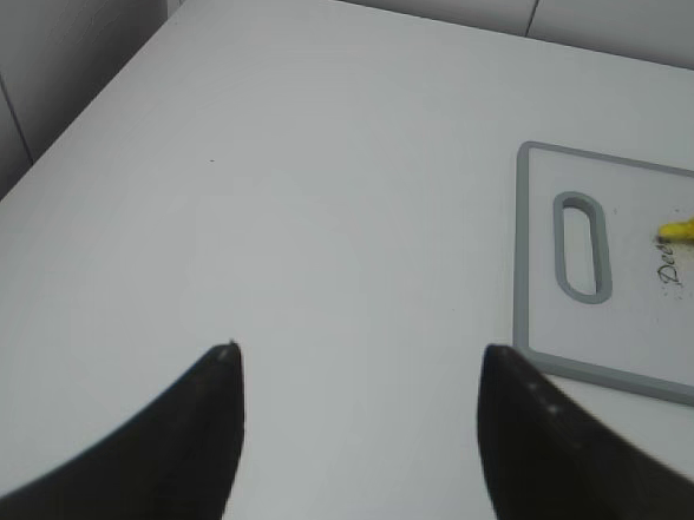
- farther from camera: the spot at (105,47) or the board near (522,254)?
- The spot at (105,47).
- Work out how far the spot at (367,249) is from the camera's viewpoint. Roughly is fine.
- 439 mm.
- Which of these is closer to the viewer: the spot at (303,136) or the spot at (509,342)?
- The spot at (509,342).
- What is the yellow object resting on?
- The yellow object is on the white cutting board.
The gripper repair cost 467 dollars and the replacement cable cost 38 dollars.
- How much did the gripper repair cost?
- 467 dollars
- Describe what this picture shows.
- A mostly empty white tabletop is seen between two dark, blurry gripper fingers, with a grey-edged cutting board and part of a yellow object at the right.
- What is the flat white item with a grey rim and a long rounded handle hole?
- A cutting board
